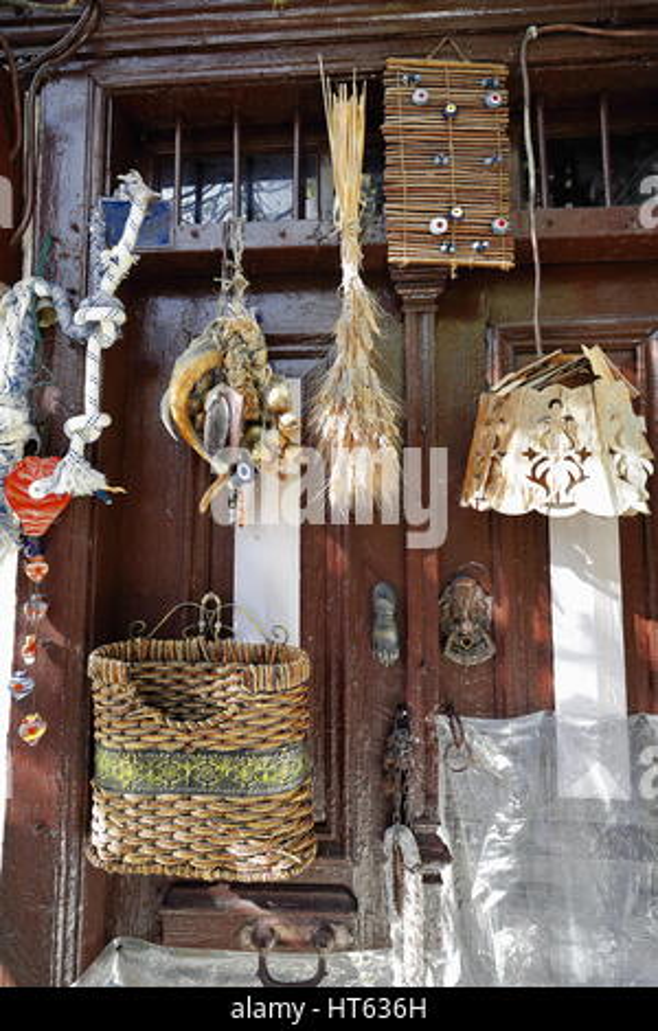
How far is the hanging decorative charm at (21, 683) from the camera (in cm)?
138.8
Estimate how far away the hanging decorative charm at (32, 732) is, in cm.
138.4
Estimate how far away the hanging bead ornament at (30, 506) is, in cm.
140.0
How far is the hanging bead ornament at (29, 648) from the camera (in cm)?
140.3
